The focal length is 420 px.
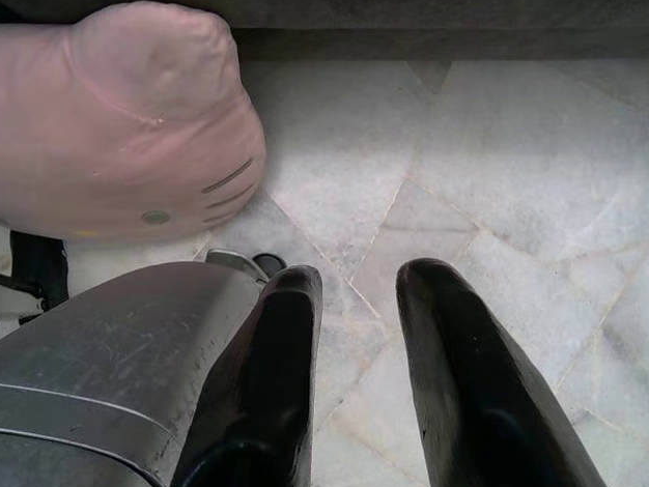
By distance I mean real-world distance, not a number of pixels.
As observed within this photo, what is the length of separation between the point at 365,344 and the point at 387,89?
0.39 meters

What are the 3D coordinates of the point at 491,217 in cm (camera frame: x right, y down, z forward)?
(25.8, -4.2, 64.2)

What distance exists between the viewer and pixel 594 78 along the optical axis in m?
0.64

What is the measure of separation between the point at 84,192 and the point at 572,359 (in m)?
0.71

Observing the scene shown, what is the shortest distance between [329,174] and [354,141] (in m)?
0.06

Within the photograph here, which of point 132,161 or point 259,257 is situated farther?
point 259,257

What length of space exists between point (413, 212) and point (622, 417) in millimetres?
462

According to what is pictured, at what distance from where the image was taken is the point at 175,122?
39.8 centimetres

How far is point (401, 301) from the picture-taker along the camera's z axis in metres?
0.10

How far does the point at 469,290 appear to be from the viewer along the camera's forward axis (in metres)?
0.08

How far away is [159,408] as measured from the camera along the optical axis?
0.11 metres

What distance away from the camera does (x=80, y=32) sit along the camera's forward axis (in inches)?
13.37

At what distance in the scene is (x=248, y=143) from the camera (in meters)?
0.48

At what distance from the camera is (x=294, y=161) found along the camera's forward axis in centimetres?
62.3

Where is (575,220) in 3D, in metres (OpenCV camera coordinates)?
(0.393, -0.037, 0.649)

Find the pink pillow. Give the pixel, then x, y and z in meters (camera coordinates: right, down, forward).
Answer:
[118, 119], at (-0.189, -0.114, 0.379)

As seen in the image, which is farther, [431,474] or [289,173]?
[289,173]

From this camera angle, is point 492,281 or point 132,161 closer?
point 132,161
